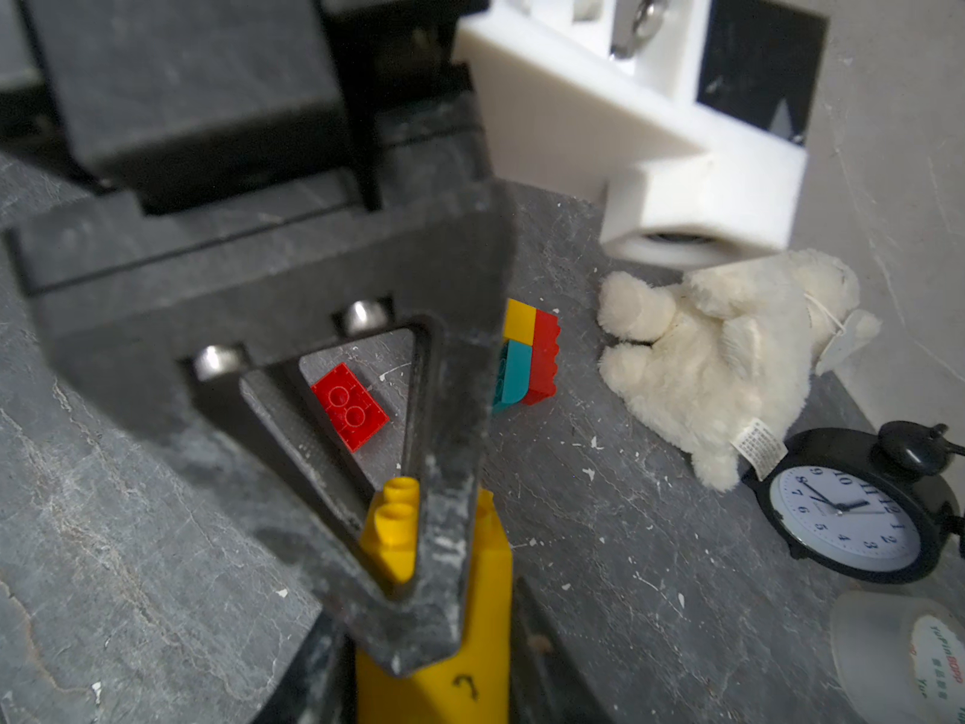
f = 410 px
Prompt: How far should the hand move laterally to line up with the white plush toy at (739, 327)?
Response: right 19.3 cm

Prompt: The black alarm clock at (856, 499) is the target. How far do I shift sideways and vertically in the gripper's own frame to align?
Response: right 30.3 cm, down 12.7 cm

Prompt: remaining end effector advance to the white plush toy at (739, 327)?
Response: 18.3 cm

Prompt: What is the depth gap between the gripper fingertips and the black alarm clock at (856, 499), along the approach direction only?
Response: 16.3 cm

